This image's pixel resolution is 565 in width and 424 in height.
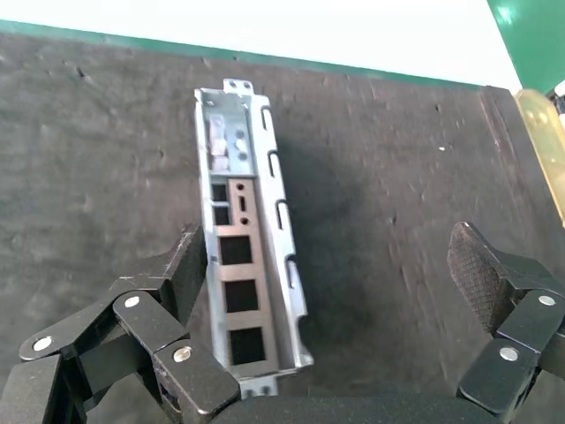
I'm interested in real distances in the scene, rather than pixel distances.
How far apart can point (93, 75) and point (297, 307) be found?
159 mm

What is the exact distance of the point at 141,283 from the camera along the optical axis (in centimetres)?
11.6

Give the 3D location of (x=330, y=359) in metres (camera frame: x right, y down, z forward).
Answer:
(0.023, 0.071, 0.182)

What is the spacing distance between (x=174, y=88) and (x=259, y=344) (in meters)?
0.14

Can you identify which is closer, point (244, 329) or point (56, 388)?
point (56, 388)

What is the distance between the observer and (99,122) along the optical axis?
195mm

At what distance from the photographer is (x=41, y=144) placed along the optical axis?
18.2cm

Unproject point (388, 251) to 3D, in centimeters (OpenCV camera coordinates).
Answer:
(6.1, 2.2, 21.5)

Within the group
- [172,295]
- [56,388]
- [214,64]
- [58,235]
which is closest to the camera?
[56,388]

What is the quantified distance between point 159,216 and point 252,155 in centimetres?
5.3

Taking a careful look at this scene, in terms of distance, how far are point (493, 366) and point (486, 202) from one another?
0.20 m

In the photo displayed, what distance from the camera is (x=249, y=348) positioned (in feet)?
0.49

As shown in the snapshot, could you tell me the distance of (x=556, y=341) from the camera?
0.10 m

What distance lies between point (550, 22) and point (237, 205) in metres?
1.47

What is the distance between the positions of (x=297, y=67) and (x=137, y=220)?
0.14m

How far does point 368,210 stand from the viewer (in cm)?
22.1

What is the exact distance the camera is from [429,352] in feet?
0.65

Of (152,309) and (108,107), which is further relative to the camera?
(108,107)

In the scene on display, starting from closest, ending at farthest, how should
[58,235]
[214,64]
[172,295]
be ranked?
[172,295] → [58,235] → [214,64]

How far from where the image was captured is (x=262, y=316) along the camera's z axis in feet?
0.51

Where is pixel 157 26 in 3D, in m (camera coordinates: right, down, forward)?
(-0.079, -0.119, 0.250)

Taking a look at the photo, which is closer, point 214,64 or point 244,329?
point 244,329

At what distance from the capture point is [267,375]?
149 millimetres
